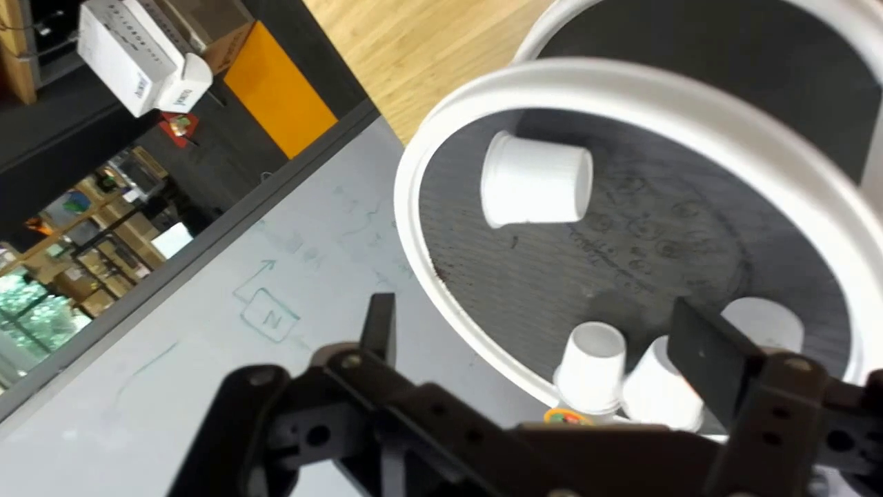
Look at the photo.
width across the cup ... 4.3 cm.
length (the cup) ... 6.6 cm.
